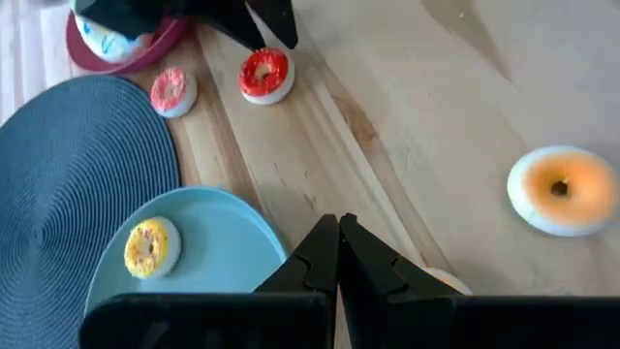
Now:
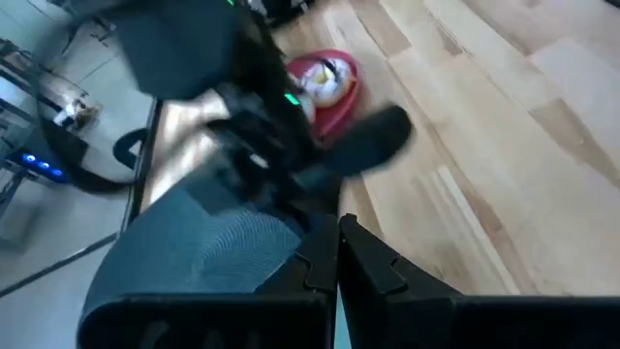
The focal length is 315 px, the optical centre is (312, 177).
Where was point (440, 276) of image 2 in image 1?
[311, 206]
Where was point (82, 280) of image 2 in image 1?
out of view
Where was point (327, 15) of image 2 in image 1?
out of view
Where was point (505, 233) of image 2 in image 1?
[379, 142]
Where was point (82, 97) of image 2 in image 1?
out of view
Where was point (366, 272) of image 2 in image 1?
on the gripper
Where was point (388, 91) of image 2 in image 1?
out of view
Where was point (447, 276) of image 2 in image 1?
[318, 207]
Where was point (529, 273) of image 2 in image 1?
[405, 189]
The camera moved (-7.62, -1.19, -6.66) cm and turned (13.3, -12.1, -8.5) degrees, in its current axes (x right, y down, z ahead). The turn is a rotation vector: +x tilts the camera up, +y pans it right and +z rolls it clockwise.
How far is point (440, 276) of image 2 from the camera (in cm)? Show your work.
In image 1: (311, 206)
Lens distortion: small
With the camera's turn undone = (311, 206) rotated by (-13.3, 12.1, 8.5) degrees = (370, 289)
Shift in x = 370 - 440 = -70 px
Pixels from centre = 370 - 312 = 58 px
Depth = (focal length * move right - pixels from centre * move ahead) / shift = (315 * (-7.62) - 58 * (-6.66)) / (-70) = (-2400.3 - (-386.28)) / (-70) = -2014.02 / (-70) = 28.8 cm
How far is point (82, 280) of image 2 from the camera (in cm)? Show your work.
In image 1: out of view, so can't triangulate
Depth: about 224.8 cm
